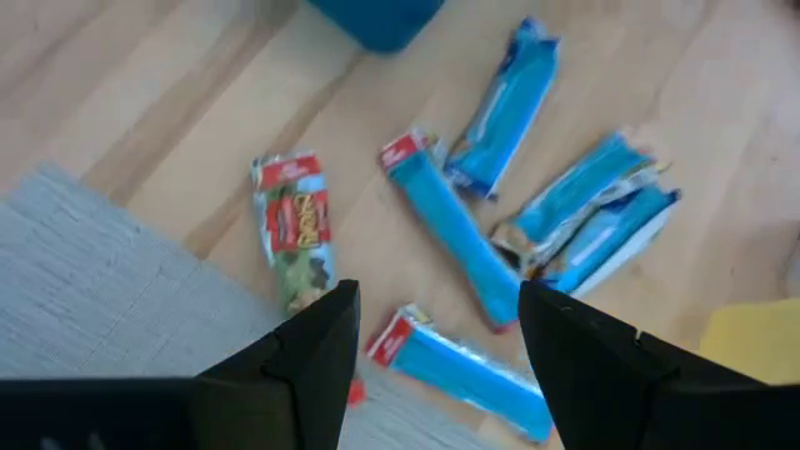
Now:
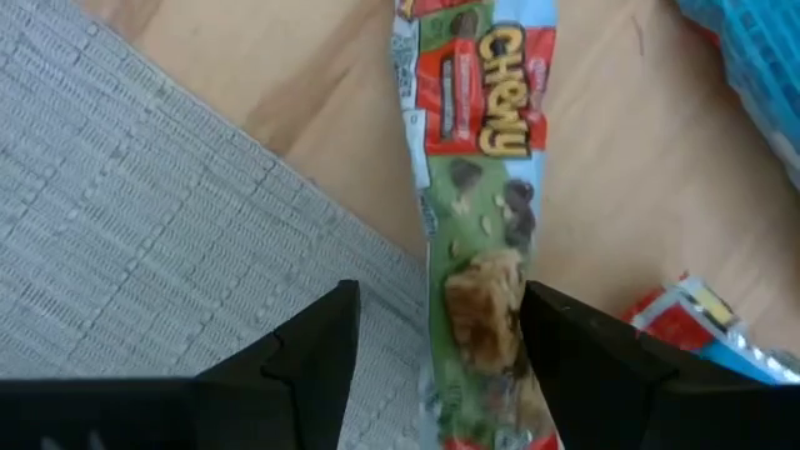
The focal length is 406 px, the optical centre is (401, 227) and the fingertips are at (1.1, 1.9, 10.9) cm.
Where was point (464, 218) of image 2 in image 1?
[292, 277]
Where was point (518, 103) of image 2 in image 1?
[312, 225]
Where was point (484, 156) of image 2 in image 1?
[299, 249]
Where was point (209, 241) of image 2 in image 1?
[161, 308]
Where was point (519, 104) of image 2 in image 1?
[313, 225]
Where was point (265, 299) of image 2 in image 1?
[195, 336]
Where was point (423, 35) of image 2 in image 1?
[268, 199]
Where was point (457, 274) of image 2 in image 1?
[291, 302]
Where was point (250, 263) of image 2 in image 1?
[185, 317]
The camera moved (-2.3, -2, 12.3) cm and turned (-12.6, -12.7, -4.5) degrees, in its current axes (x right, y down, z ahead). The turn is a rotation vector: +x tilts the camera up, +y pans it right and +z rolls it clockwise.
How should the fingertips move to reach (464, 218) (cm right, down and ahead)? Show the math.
Match in image 1: (292, 277)
Lens distortion: small
Without the rotation = (292, 277) rotated by (12.6, 12.7, 4.5) degrees = (385, 182)
Shift in x = 385 - 464 = -79 px
Pixels from centre = 385 - 401 = -16 px
Depth = (focal length * move right - pixels from centre * move ahead) / shift = (406 * (-2.3) - (-16) * 12.3) / (-79) = (-933.8 - (-196.8)) / (-79) = -737 / (-79) = 9.3 cm
Right of the camera = (x - centre x) * depth / focal length = (464 - 401) * 9.3 / 406 = 1.4 cm
Down from the camera = (y - centre y) * depth / focal length = (218 - 227) * 9.3 / 406 = -0.2 cm
Offset = (right, down, depth) - fingertips = (1.4, -0.2, 9.3) - (1.1, 1.9, 10.9) = (0.3, -2.1, -1.6) cm
Between the fingers? no
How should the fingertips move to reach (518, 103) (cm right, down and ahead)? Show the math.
Match in image 1: (312, 225)
Lens distortion: small
Without the rotation = (312, 225) rotated by (12.6, 12.7, 4.5) degrees = (406, 131)
Shift in x = 406 - 518 = -112 px
Pixels from centre = 406 - 401 = 5 px
Depth = (focal length * move right - pixels from centre * move ahead) / shift = (406 * (-2.3) - 5 * 12.3) / (-112) = (-933.8 - 61.5) / (-112) = -995.3 / (-112) = 8.9 cm
Right of the camera = (x - centre x) * depth / focal length = (518 - 401) * 8.9 / 406 = 2.6 cm
Down from the camera = (y - centre y) * depth / focal length = (103 - 227) * 8.9 / 406 = -2.7 cm
Offset = (right, down, depth) - fingertips = (2.6, -2.7, 8.9) - (1.1, 1.9, 10.9) = (1.5, -4.6, -2.0) cm
Between the fingers? no
